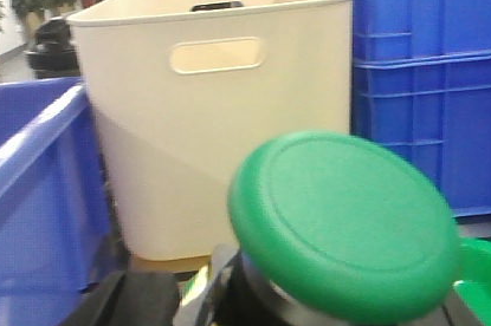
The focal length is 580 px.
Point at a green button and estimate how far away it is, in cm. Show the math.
Pixel: (337, 220)
Opposite edges: (245, 160), (445, 293)
Size in the image = sqrt((445 - 245)^2 + (293 - 160)^2) = 240 px
Real size ≈ 3.6 cm
Depth = focal length * real size / size in the image = 580 * 3.6 / 240 = 8.7 cm
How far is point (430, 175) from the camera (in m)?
0.565
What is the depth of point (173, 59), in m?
0.474
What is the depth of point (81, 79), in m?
0.560
